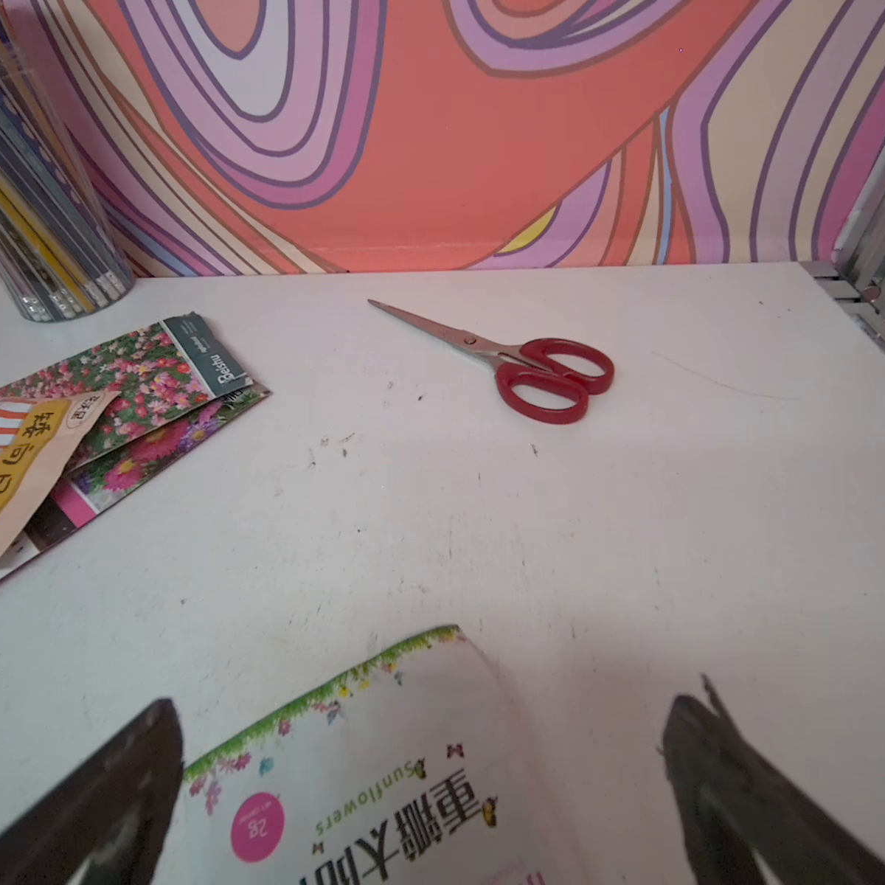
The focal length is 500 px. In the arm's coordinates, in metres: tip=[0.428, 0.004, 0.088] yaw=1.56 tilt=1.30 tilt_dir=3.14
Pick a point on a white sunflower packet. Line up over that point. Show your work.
White sunflower packet: at (395, 765)
Where the gripper would land: (439, 826)
Offset right in the picture ≈ -0.013 m
Offset up in the picture ≈ 0.015 m
Picture right, in the arm's axes = (cos(yaw), sin(yaw)) = (cos(1.56), sin(1.56)) = (0.011, 1.000)
Picture up, in the arm's axes = (-sin(yaw), cos(yaw)) = (-1.000, 0.011)
Move = offset right × picture right + offset up × picture up = -0.013 × (0.011, 1.000) + 0.015 × (-1.000, 0.011) = (-0.015, -0.013) m
New position = tip + move = (0.428, 0.004) + (-0.015, -0.013) = (0.413, -0.009) m
Distance to move = √((-0.015)² + (-0.013)²) = 0.01985 m
Lined up before moving (within 0.02 m)? 0.01985 < 0.02, so yes
